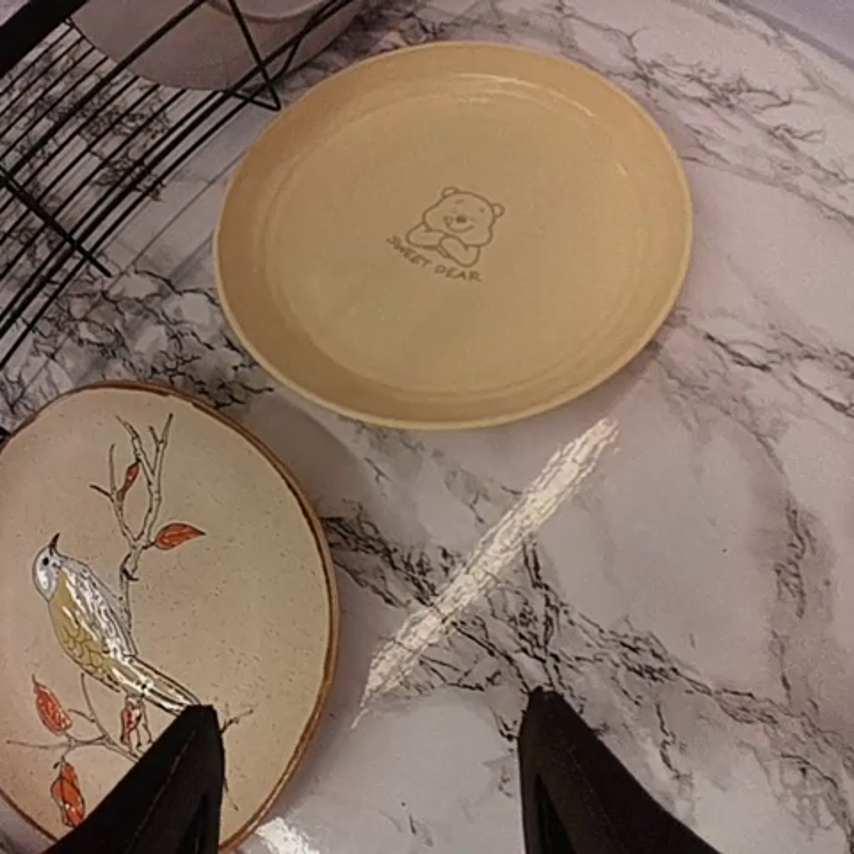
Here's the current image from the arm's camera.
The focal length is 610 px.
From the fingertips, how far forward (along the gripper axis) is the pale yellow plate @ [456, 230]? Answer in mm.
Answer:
Around 200 millimeters to go.
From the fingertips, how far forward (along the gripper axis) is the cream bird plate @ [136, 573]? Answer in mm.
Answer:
Around 119 millimeters to go.
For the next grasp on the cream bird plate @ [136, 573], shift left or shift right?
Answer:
Left, that's it.
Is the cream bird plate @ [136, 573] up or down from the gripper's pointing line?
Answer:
In the end effector's frame, the vertical direction toward the cream bird plate @ [136, 573] is down.
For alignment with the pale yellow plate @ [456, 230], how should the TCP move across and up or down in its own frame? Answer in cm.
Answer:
Move the gripper 4.0 centimeters to the right and 4.9 centimeters up.
